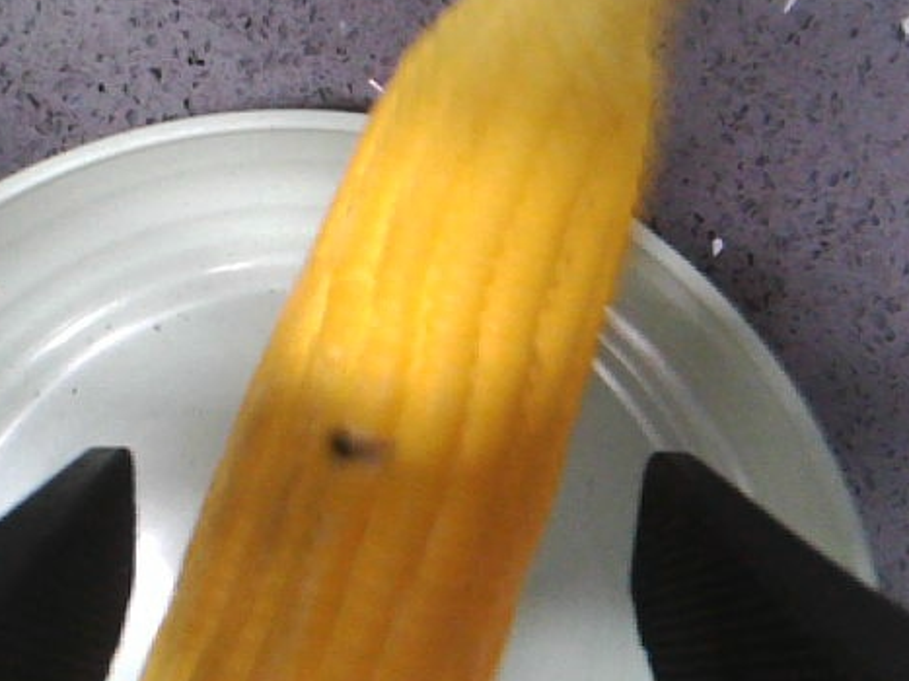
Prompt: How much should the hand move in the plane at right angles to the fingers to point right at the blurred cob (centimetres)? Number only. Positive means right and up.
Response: (0.8, 0.7)

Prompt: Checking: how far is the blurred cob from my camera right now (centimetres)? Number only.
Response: 13.8

